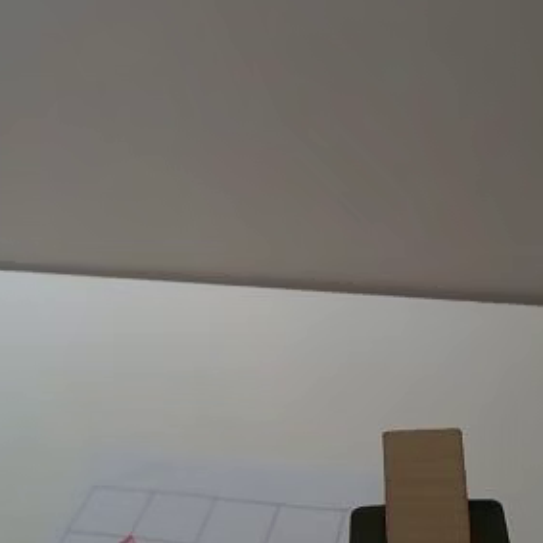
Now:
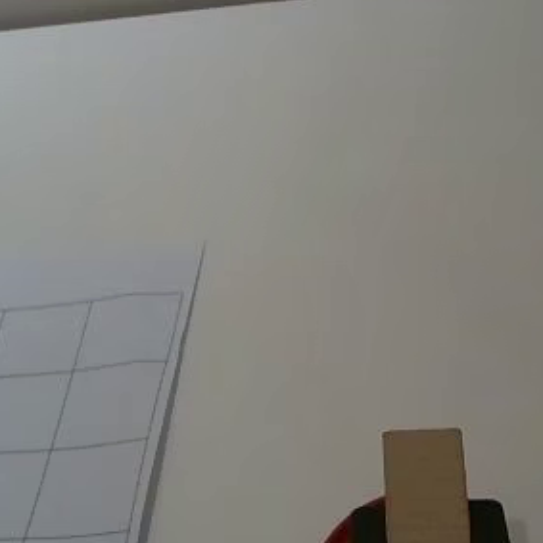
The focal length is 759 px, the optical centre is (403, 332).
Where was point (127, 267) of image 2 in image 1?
[370, 487]
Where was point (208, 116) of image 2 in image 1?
[430, 382]
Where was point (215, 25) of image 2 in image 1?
[436, 313]
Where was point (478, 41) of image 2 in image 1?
out of view
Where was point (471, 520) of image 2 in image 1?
on the gripper
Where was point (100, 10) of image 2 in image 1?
[350, 286]
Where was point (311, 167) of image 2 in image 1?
[507, 435]
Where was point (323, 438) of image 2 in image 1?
out of view
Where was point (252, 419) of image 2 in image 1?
out of view
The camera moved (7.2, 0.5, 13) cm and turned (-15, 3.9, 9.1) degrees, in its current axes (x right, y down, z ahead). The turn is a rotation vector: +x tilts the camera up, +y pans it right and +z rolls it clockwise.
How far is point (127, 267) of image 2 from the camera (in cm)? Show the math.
In image 1: (370, 487)
Lens distortion: small
Without the rotation = (370, 487) rotated by (15, -3.9, -9.1) degrees = (328, 294)
Parallax in x = 328 - 127 = 201 px
Pixels from centre = 328 - 403 = -75 px
Depth = (focal length * move right - pixels from centre * move ahead) / parallax = (759 * 7.2 - (-75) * 13) / 201 = (5464.8 - (-975)) / 201 = 6439.8 / 201 = 32.0 cm
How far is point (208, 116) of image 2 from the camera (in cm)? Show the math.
In image 1: (430, 382)
Lens distortion: small
Without the rotation = (430, 382) rotated by (15, -3.9, -9.1) degrees = (370, 181)
Parallax in x = 370 - 208 = 162 px
Pixels from centre = 370 - 403 = -33 px
Depth = (focal length * move right - pixels from centre * move ahead) / parallax = (759 * 7.2 - (-33) * 13) / 162 = (5464.8 - (-429)) / 162 = 5893.8 / 162 = 36.4 cm
